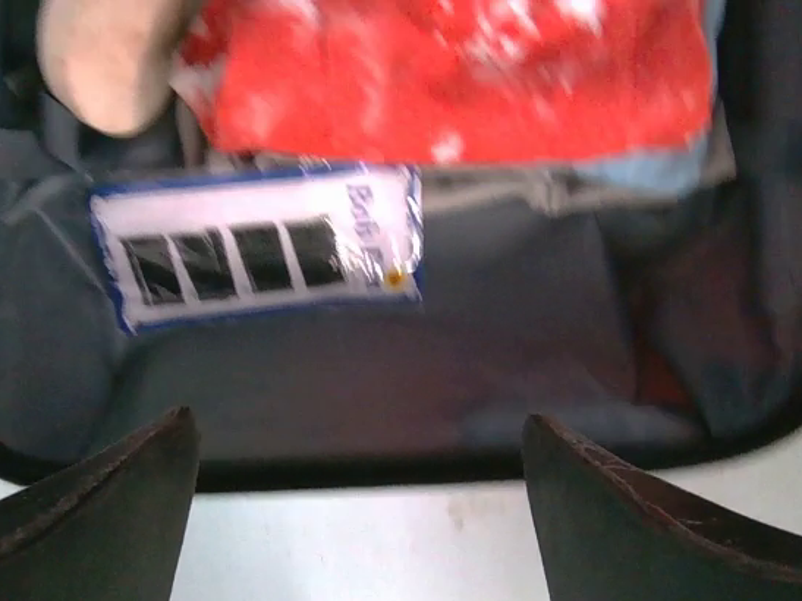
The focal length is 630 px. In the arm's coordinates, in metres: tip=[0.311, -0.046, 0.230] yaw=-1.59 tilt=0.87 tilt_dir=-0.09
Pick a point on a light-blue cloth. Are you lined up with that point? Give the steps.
Light-blue cloth: pixel (664, 172)
Where the gripper would land, going straight down: (330, 385)
Gap right in the picture ≈ 0.166 m
Gap up in the picture ≈ 0.105 m
Picture right, in the arm's axes = (cos(yaw), sin(yaw)) = (cos(-1.59), sin(-1.59)) = (-0.019, -1.000)
Picture up, in the arm's axes = (-sin(yaw), cos(yaw)) = (1.000, -0.019)
Move = gap right × picture right + gap up × picture up = 0.166 × (-0.019, -1.000) + 0.105 × (1.000, -0.019) = (0.102, -0.168) m
Goal = tip + move = (0.311, -0.046) + (0.102, -0.168) = (0.413, -0.214) m
Length of the move = √(0.102² + (-0.168)²) = 0.197 m
Lined up (within 0.02 m)? 0.197 ≥ 0.02, so no
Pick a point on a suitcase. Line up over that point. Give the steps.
Suitcase: pixel (656, 323)
Where the gripper would land, going straight down: (330, 385)
Gap right in the picture ≈ 0.178 m
Gap up in the picture ≈ 0.031 m
Picture right, in the arm's axes = (cos(yaw), sin(yaw)) = (cos(-1.59), sin(-1.59)) = (-0.019, -1.000)
Picture up, in the arm's axes = (-sin(yaw), cos(yaw)) = (1.000, -0.019)
Move = gap right × picture right + gap up × picture up = 0.178 × (-0.019, -1.000) + 0.031 × (1.000, -0.019) = (0.028, -0.179) m
Goal = tip + move = (0.311, -0.046) + (0.028, -0.179) = (0.339, -0.225) m
Length of the move = √(0.028² + (-0.179)²) = 0.181 m
Lined up before moving (within 0.02 m)? 0.181 ≥ 0.02, so no
